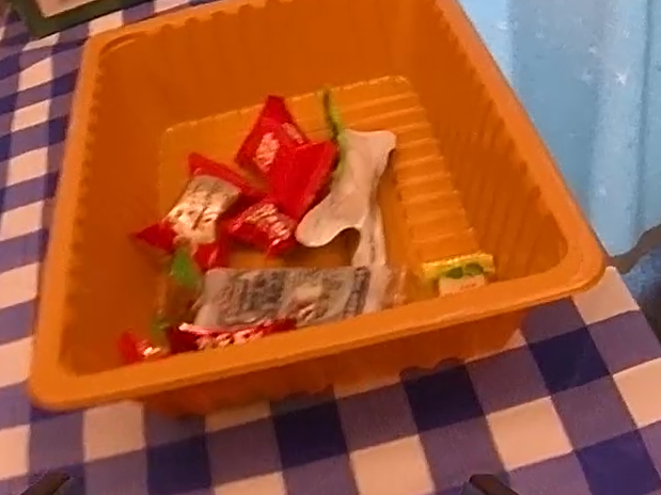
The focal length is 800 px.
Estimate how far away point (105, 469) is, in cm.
33.5
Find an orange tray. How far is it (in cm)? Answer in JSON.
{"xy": [161, 90], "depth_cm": 47.4}
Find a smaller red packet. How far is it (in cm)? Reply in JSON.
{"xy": [262, 225], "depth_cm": 38.1}
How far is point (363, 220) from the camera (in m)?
0.369
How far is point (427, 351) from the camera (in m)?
0.322
